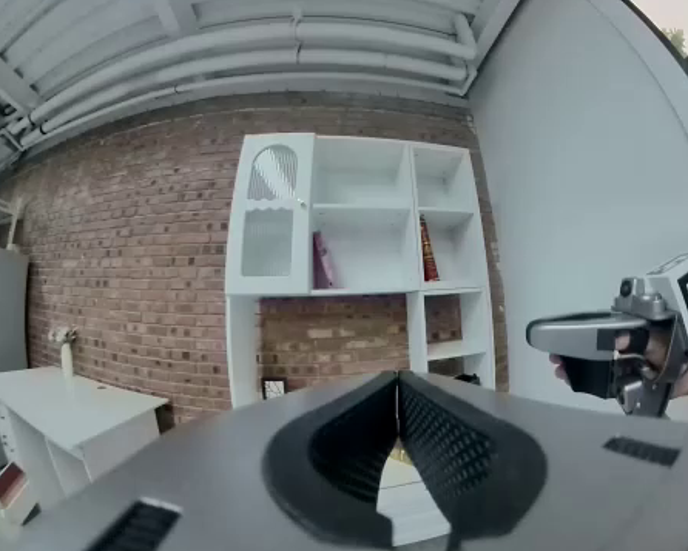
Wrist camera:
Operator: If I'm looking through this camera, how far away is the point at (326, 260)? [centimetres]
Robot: 92.1
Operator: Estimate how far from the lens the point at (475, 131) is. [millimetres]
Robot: 1253
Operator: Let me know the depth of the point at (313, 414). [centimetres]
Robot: 7.0
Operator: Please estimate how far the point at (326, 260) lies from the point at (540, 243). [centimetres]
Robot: 98.4
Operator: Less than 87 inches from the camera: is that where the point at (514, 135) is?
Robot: Yes.
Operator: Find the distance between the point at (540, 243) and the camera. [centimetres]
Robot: 83.8
